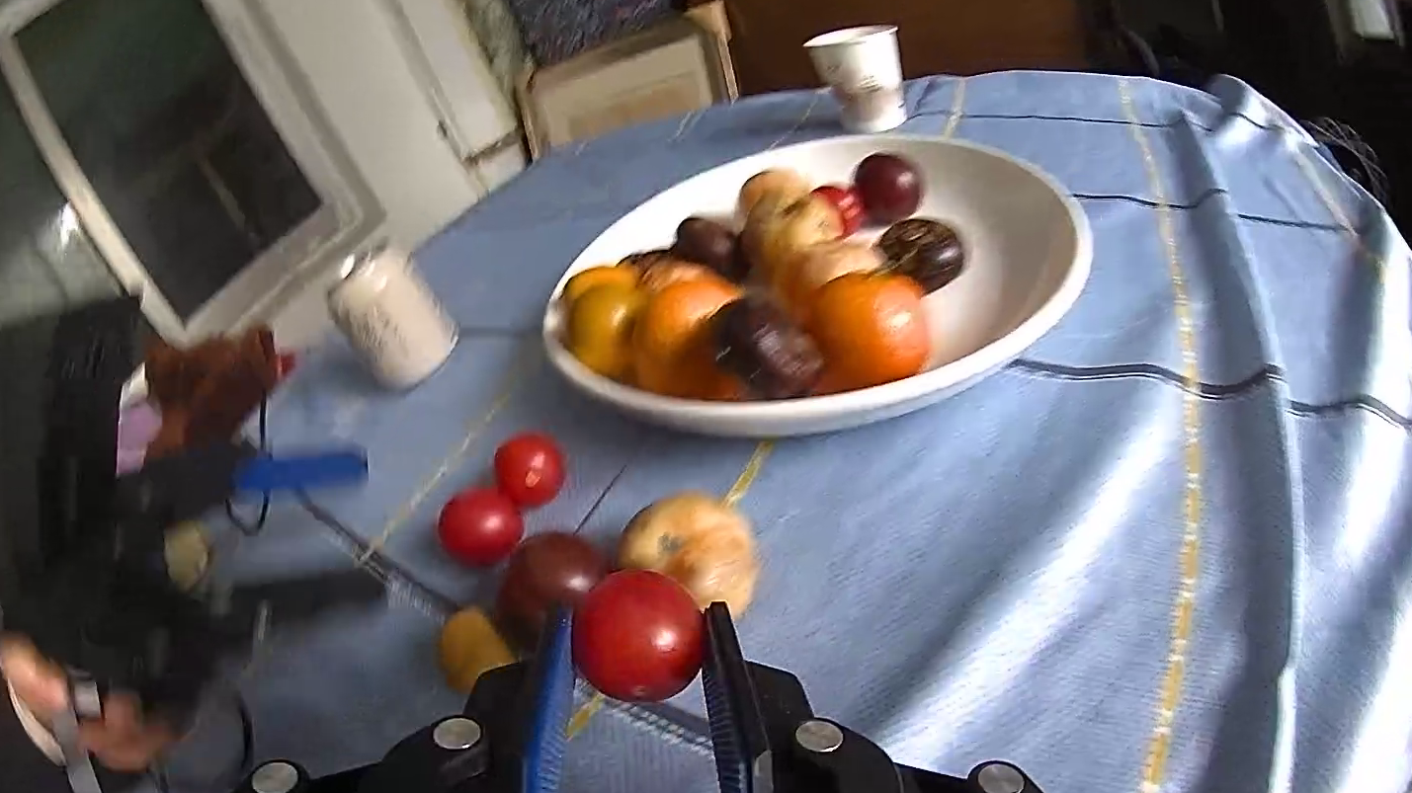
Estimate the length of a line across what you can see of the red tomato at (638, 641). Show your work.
True size ≈ 2.6 cm
Endpoints: (638, 569), (638, 702)
Size in pixels = 702 − 569 = 133 px
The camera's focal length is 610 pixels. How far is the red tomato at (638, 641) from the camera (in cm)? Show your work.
Depth = focal length × true size / size in pixels = 610 × 2.6 / 133 = 11.9 cm
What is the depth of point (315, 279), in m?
1.260
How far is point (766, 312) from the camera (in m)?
0.179
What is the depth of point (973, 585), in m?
0.151
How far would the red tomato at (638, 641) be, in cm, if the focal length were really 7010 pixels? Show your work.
Depth = focal length × true size / size in pixels = 7010 × 2.6 / 133 = 137.0 cm
